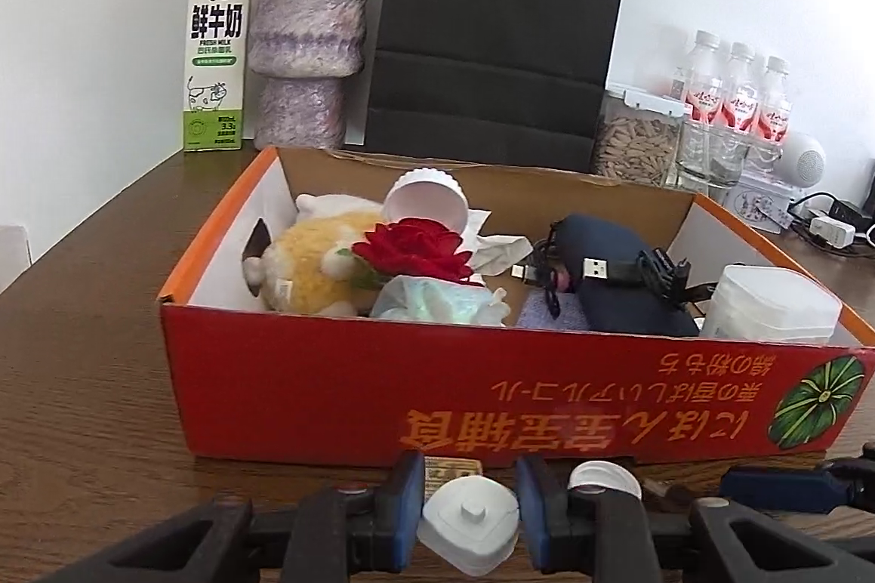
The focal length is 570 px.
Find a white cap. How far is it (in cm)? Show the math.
Position in the image: (470, 517)
Edges: (434, 494), (513, 550)
Size in the image = sqrt((513 - 434)^2 + (550 - 494)^2) = 97 px
True size: about 2.3 cm
Distance from the camera = focal length * true size / size in the image = 570 * 2.3 / 97 = 13.5 cm
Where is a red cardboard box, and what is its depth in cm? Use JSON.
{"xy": [265, 387], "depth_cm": 18.6}
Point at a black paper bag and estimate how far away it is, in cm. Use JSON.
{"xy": [500, 9], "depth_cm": 52.7}
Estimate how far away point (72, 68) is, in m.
0.578
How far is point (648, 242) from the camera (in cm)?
43.0
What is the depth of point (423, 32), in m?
0.532
